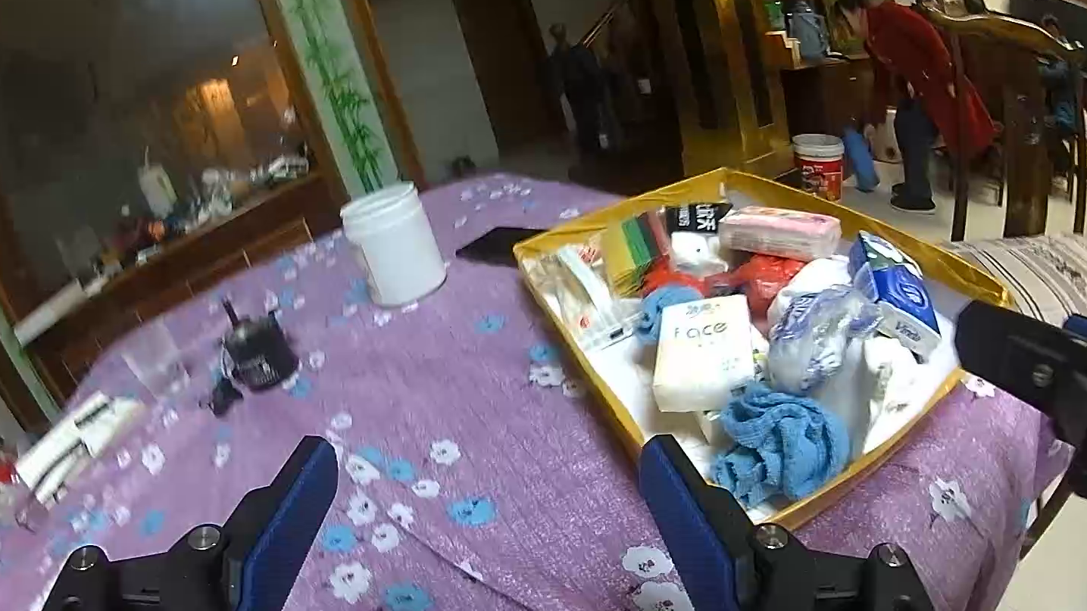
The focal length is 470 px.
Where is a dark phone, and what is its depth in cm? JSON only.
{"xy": [491, 246], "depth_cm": 52.2}
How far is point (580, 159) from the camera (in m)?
3.566
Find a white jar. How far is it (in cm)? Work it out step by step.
Pixel: (395, 242)
Endpoints: (360, 260), (433, 231)
Apparent span = sqrt((433 - 360)^2 + (260 - 231)^2) = 79 px
Actual span ≈ 7.8 cm
Distance from the camera = focal length * actual span / apparent span = 470 * 7.8 / 79 = 46.4 cm
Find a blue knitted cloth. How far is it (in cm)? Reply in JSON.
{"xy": [783, 443], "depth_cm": 15.3}
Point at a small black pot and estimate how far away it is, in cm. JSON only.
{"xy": [256, 353], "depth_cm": 38.5}
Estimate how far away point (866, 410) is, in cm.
14.1
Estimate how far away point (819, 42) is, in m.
1.755
